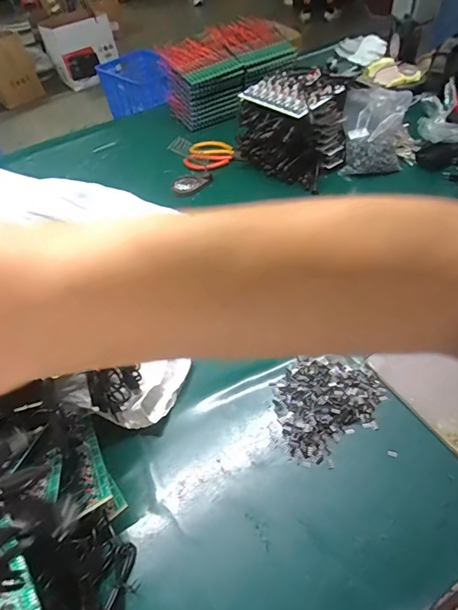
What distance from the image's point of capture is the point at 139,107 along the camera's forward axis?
1.798 m

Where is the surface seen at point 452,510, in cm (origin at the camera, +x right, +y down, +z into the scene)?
(23.1, 21.3, 40.4)

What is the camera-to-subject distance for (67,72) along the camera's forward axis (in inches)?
84.24

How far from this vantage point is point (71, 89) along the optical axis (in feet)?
7.239

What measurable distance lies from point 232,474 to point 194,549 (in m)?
0.084

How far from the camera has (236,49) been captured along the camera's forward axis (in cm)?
81.1

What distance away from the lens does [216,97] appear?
33.82 inches

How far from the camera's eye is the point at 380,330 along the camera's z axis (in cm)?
17.3

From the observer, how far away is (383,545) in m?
0.393

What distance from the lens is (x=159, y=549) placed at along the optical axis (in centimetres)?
40.7

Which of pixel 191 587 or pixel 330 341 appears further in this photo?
pixel 191 587

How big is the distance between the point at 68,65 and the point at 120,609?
8.122 feet

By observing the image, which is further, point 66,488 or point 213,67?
point 213,67

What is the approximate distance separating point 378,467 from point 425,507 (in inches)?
2.23

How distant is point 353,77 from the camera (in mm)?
628

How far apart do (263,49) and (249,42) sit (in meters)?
0.034

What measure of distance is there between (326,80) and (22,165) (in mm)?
698

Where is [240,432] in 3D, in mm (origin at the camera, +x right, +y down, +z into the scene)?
(14, 158, 483)

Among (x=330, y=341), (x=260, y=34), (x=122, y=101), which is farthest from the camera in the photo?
(x=122, y=101)

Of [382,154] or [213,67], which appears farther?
[213,67]

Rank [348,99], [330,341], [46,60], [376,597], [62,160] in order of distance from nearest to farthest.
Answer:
[330,341] → [376,597] → [348,99] → [62,160] → [46,60]

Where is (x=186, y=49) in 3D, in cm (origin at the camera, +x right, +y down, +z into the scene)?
(-9.1, -54.3, 83.0)

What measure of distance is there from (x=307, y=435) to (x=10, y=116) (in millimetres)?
2564
